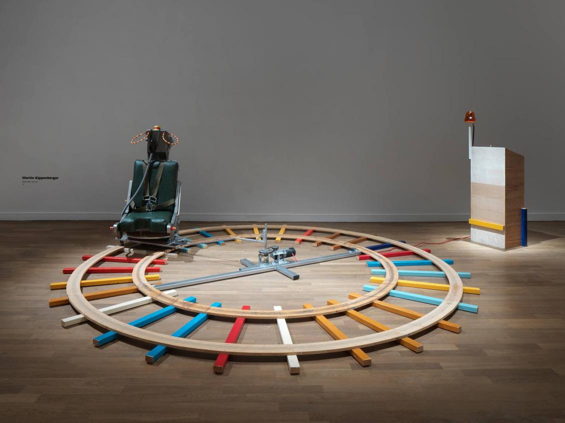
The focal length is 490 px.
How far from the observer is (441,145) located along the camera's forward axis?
7.20m

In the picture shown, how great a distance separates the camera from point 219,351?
282 cm

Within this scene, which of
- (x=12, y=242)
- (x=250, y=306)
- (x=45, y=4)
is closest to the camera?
(x=250, y=306)

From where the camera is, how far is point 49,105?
23.3 ft

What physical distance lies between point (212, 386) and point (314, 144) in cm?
508

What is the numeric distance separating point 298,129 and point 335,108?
628mm

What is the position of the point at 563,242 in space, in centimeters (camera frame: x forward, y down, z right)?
(581, 37, 337)

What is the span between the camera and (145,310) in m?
3.61

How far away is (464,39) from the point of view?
23.0 ft

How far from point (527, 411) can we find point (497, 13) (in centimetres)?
632

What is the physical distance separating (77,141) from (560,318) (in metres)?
6.47

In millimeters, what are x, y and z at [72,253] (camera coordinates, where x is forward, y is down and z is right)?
(5271, 458, -2282)

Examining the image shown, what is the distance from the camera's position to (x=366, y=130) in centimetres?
715

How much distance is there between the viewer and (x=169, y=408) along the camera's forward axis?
235cm

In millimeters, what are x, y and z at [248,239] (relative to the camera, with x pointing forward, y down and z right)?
(4863, 283, -340)

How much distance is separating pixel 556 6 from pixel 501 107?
1598 millimetres

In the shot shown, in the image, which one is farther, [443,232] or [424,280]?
[443,232]

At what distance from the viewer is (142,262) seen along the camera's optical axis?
15.3 feet

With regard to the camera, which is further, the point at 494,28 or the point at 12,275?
the point at 494,28

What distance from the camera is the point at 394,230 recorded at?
21.7 feet

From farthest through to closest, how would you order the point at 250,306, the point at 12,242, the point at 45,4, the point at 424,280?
the point at 45,4 > the point at 12,242 > the point at 424,280 > the point at 250,306

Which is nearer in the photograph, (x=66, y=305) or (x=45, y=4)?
(x=66, y=305)

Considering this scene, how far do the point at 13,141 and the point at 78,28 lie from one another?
1911mm
